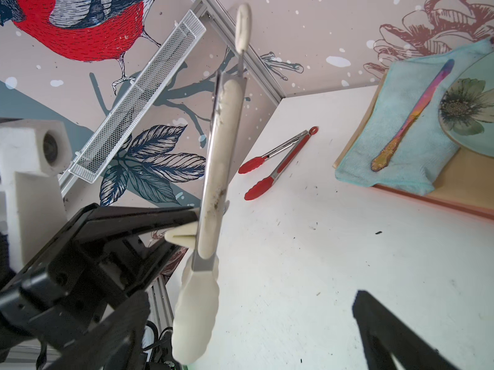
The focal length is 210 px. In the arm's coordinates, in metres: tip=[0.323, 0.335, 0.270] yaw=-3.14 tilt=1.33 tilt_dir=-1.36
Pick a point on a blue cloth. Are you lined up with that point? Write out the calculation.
Blue cloth: pixel (426, 149)
Going straight down, the gripper lands at: (395, 366)
Error right in the picture ~ 0.149 m
Error up in the picture ~ 0.224 m
Picture right, in the arm's axes = (cos(yaw), sin(yaw)) = (cos(-3.14), sin(-3.14)) = (-1.000, -0.002)
Picture up, in the arm's axes = (-sin(yaw), cos(yaw)) = (0.002, -1.000)
Move = error right * picture right + error up * picture up = 0.149 * (-1.000, -0.002) + 0.224 * (0.002, -1.000) = (-0.149, -0.224) m
New position = tip + move = (0.323, 0.335) + (-0.149, -0.224) = (0.174, 0.111) m
Length of the move = sqrt((-0.149)**2 + (-0.224)**2) = 0.269 m
Lined up (within 0.02 m)? 0.269 >= 0.02, so no
